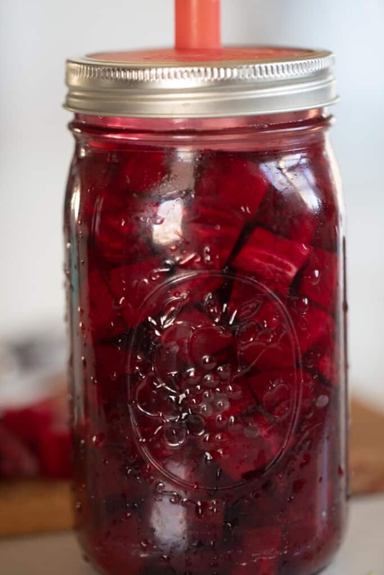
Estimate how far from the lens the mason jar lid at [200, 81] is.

I'd estimate 17.1 inches.

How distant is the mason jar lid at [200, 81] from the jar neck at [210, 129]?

About 0.7 inches apart.

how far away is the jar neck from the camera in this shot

17.5 inches.

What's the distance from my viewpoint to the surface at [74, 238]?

18.8 inches.

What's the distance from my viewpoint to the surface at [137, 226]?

I'd estimate 17.7 inches.

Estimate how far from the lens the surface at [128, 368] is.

Somewhere near 18.2 inches.

